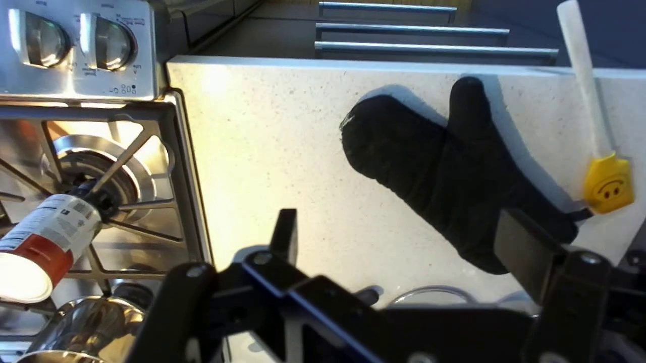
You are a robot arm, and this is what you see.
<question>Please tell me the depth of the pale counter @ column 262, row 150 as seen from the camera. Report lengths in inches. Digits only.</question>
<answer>19.1</answer>
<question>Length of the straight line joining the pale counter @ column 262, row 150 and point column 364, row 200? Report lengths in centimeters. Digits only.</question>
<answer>16.0</answer>
